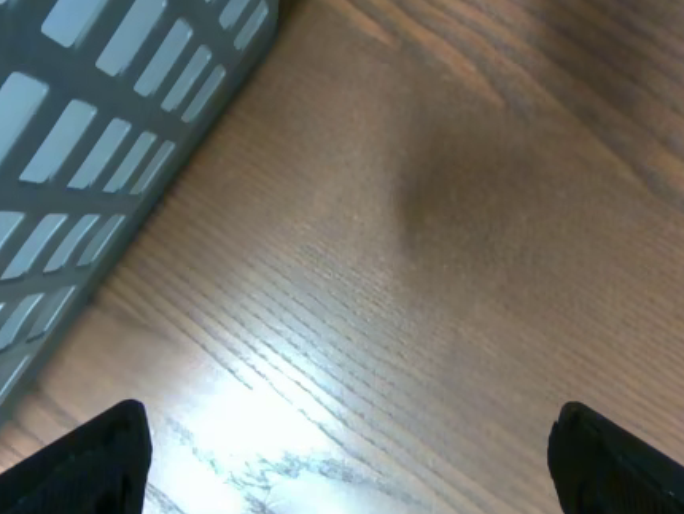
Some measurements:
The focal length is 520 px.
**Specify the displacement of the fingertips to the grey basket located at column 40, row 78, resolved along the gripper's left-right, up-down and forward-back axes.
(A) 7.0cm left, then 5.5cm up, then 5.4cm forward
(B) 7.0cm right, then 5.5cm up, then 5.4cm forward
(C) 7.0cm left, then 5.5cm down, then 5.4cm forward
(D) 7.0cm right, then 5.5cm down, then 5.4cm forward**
A

